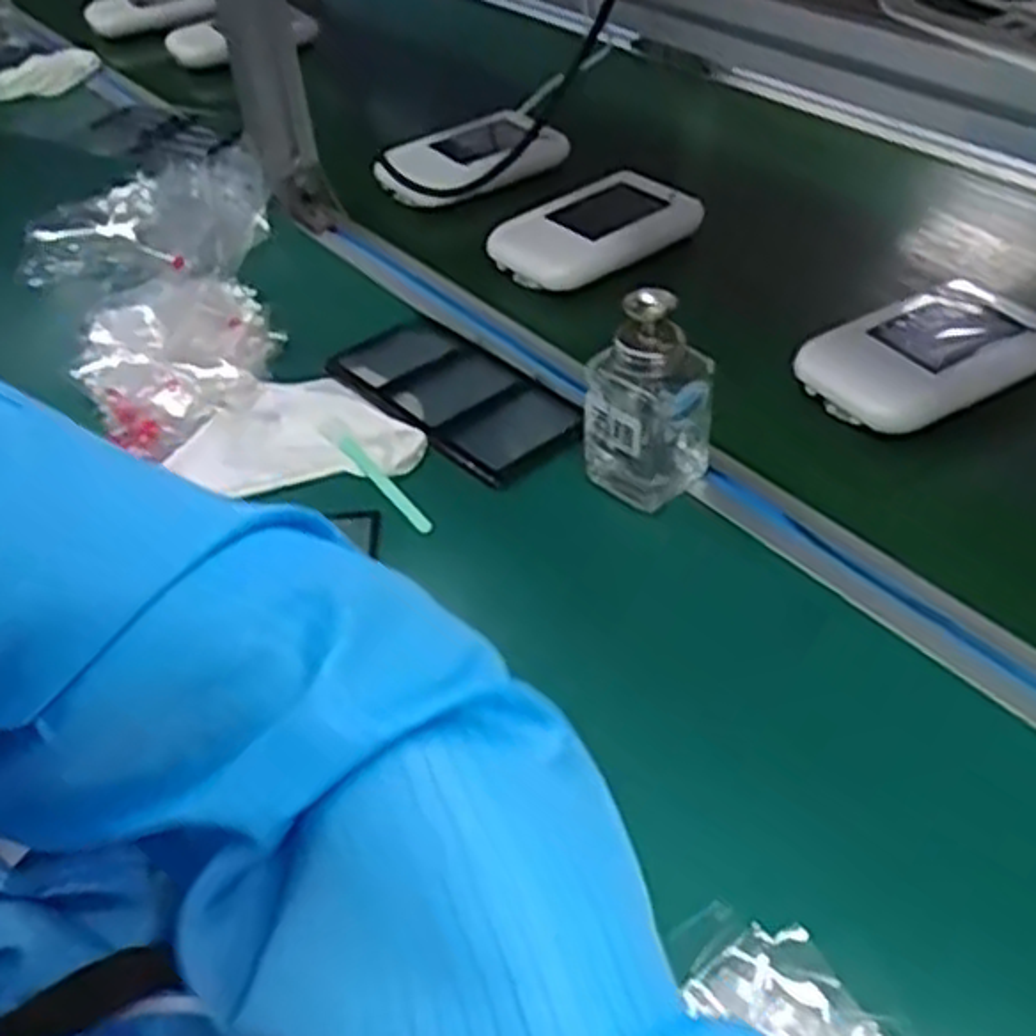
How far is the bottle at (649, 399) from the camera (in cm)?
61.1
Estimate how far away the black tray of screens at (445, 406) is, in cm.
72.1
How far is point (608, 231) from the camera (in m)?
0.84
